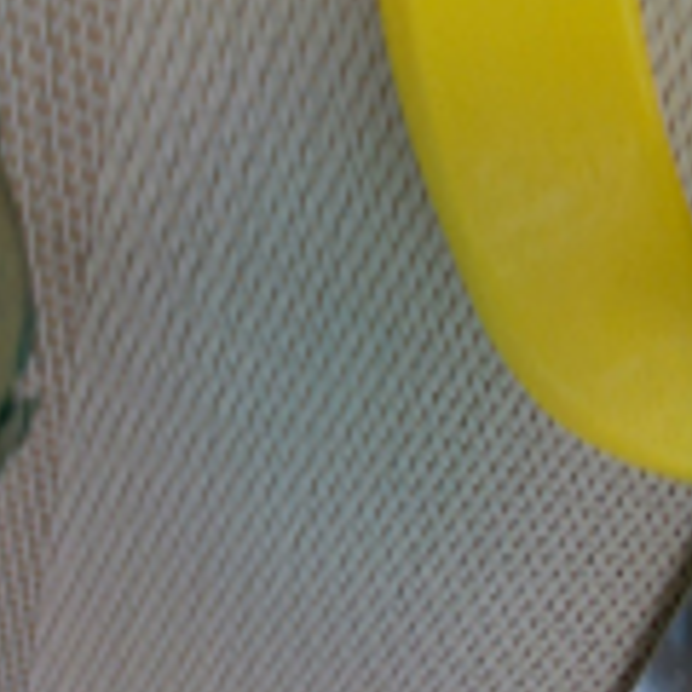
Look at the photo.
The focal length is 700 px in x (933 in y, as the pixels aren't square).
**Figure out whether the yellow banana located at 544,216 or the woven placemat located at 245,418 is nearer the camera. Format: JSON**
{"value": "yellow banana"}

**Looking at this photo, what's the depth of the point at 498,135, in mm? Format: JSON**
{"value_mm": 64}

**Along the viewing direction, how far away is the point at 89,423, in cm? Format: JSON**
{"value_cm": 9.8}

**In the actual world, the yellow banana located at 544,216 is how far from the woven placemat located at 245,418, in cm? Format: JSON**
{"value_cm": 5.0}

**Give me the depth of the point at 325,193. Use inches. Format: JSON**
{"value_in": 3.6}

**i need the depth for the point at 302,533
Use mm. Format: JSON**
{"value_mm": 107}

